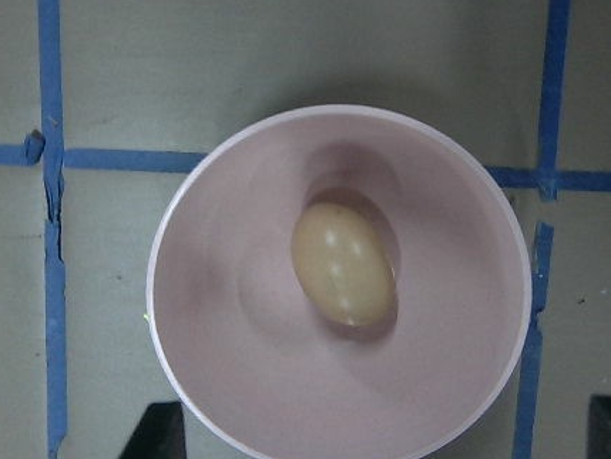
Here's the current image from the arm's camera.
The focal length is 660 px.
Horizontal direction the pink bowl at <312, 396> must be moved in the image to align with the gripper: right.
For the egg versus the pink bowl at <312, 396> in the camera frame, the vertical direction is up.
